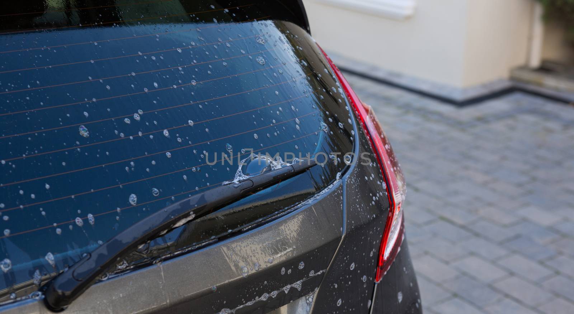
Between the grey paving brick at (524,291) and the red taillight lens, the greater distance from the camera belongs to the grey paving brick.
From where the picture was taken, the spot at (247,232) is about two hundred fourteen centimetres away.
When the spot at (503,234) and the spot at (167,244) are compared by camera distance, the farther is the spot at (503,234).
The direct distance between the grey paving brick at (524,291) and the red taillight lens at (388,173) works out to one hundred forty-one centimetres.
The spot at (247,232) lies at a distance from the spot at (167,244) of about twenty centimetres.
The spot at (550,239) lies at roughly three hundred ninety-six centimetres from the camera.
